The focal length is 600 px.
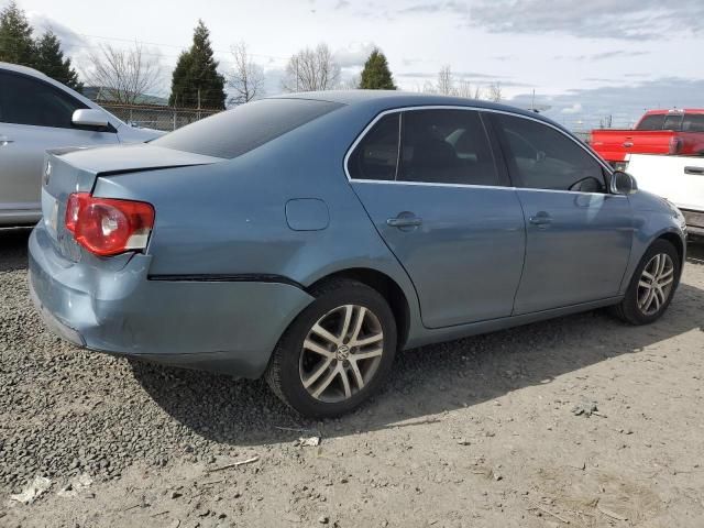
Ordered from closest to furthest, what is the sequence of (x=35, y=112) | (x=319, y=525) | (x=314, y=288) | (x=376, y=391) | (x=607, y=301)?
(x=319, y=525), (x=314, y=288), (x=376, y=391), (x=607, y=301), (x=35, y=112)

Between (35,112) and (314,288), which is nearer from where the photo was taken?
(314,288)

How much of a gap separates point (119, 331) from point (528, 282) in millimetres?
2445

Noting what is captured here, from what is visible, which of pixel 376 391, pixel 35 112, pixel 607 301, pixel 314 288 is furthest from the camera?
pixel 35 112

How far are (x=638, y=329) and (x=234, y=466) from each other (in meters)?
3.57

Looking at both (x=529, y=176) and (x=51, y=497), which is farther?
(x=529, y=176)

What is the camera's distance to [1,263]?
5.41 metres

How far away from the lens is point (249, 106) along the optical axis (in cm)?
373

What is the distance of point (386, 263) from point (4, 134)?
4.23m

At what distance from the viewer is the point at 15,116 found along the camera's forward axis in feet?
18.2

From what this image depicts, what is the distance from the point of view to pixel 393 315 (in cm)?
323

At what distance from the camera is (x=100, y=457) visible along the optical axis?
2.62m

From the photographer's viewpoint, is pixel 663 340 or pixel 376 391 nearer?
pixel 376 391

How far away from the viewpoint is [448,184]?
11.1ft

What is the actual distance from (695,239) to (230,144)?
6575 millimetres

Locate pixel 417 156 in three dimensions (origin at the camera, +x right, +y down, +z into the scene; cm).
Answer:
(36, -59, 330)

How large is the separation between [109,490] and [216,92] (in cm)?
4231

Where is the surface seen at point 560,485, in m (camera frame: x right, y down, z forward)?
(0.93, 0.99, 2.66)

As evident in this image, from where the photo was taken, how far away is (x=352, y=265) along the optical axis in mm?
2898

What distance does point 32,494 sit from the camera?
2.36 meters

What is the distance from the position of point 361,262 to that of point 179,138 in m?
1.36

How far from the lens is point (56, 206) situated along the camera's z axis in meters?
2.90

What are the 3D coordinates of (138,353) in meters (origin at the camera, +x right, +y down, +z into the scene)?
(-0.90, 0.38, 2.52)
